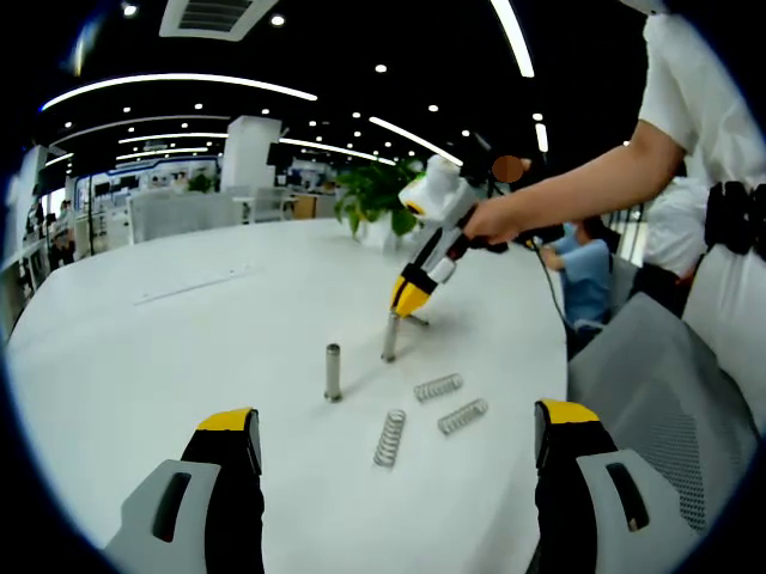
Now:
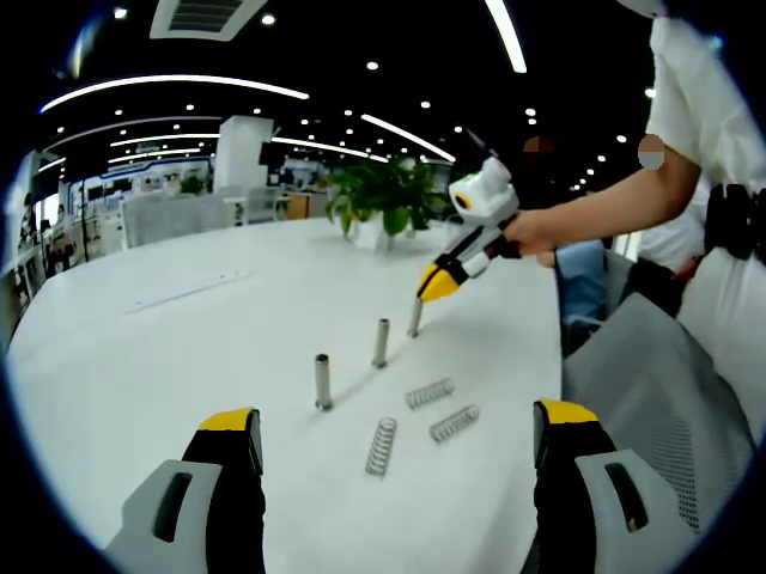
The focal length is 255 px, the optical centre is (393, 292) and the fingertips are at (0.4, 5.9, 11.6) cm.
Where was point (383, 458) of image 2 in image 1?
[392, 450]
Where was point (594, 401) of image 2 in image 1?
[599, 399]
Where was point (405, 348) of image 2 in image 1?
[414, 342]
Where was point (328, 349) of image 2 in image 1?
[339, 340]
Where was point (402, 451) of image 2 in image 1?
[411, 443]
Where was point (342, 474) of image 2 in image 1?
[350, 466]
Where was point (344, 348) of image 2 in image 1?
[352, 341]
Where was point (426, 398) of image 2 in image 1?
[435, 392]
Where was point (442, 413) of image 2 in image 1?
[450, 406]
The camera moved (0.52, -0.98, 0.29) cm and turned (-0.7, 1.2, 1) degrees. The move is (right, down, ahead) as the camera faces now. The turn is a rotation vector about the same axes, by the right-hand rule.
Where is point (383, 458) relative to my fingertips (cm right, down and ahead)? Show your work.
Same point in image 1: (392, 450)
Lens distortion: too large to triangulate
Depth ≈ 17.0 cm
Right of the camera ≈ -0.8 cm
Down from the camera ≈ 13.2 cm
From the fingertips = (right, down, depth) - fingertips = (-0.8, 13.2, 17.0) - (0.4, 5.9, 11.6) = (-1.2, 7.3, 5.4) cm
If I closed now, would that point be between the fingertips? no
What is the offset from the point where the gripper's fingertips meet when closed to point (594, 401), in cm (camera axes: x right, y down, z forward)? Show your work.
Same point in image 1: (599, 399)
Lens distortion: too large to triangulate
Depth ≈ 21.1 cm
Right of the camera ≈ 23.9 cm
Down from the camera ≈ 13.0 cm
From the fingertips = (right, down, depth) - fingertips = (23.9, 13.0, 21.1) - (0.4, 5.9, 11.6) = (23.5, 7.1, 9.5) cm
If I closed now, would that point be between the fingertips? no
